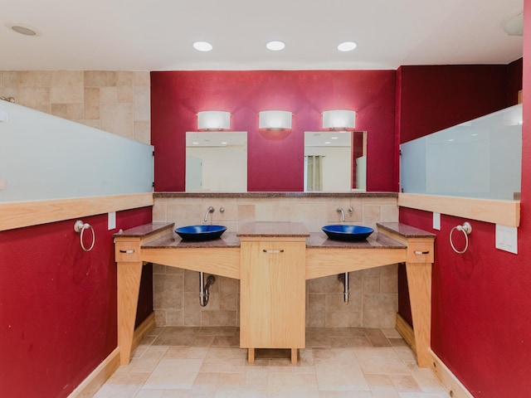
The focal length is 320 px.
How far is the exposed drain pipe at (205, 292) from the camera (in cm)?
257.3
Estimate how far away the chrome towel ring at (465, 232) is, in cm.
171.4
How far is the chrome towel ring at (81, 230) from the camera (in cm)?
173.1
